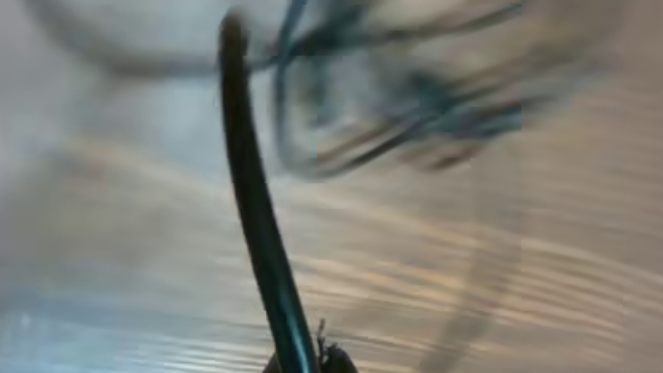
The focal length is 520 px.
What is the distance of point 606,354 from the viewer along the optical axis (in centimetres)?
35.1

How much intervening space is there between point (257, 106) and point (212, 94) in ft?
0.070

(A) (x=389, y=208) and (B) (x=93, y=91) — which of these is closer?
(B) (x=93, y=91)

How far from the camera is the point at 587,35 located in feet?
1.010

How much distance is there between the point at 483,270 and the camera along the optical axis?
1.003 ft

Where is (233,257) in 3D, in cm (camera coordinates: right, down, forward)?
(-4.8, 3.5, 25.1)

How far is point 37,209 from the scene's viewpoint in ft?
0.715

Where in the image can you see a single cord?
[262, 222]

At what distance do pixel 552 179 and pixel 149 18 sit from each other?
24.0 centimetres

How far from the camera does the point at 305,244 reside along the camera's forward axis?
264 mm

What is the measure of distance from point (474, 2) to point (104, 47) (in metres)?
0.187

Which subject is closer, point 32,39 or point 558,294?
point 32,39

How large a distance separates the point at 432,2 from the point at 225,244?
162 millimetres

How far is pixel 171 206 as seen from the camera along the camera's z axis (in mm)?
238

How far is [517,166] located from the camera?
11.94 inches

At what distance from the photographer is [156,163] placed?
23.3cm

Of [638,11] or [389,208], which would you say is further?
[638,11]

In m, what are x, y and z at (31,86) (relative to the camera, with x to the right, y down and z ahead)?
(-0.125, -0.041, 0.211)
